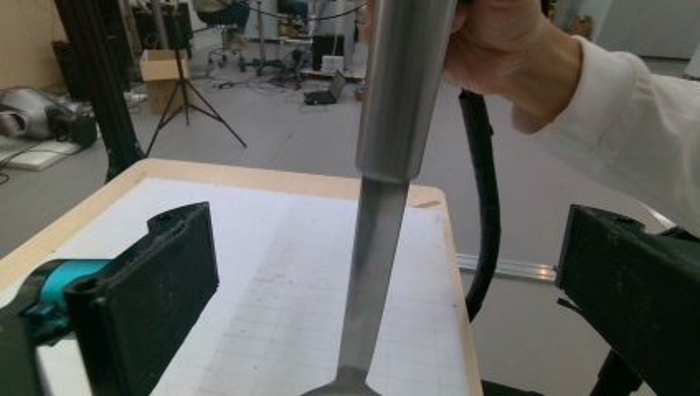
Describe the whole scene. A person's hand holds a silver metal utensil with a thick handle upright between two black gripper fingers. Below is a wooden-edged board with a white surface. Behind it, a grey floor holds a tripod, a cardboard box, an open laptop and other equipment.
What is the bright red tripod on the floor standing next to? The tripod is black, not red; it's by a cardboard box.
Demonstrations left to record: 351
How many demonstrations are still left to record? 351 demonstrations
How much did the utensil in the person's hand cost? Can't tell from the photo.
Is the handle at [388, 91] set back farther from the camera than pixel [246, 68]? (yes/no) no
